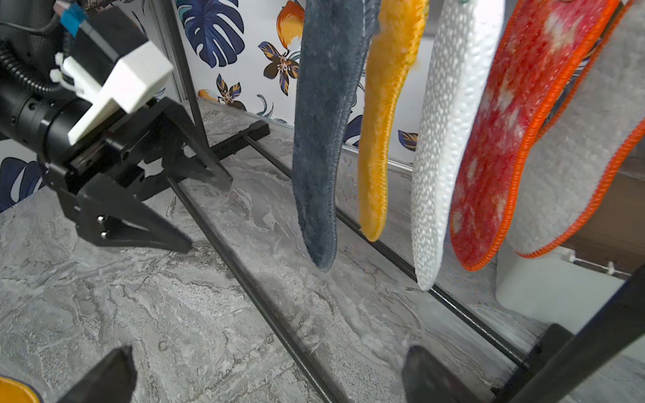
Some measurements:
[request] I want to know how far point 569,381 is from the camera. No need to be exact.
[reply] Around 23 centimetres
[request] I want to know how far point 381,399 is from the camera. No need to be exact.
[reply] Around 36 centimetres
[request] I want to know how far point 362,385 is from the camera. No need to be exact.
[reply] Around 37 centimetres
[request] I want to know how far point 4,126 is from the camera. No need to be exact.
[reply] Around 20 centimetres
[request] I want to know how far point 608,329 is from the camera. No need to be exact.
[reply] Around 19 centimetres
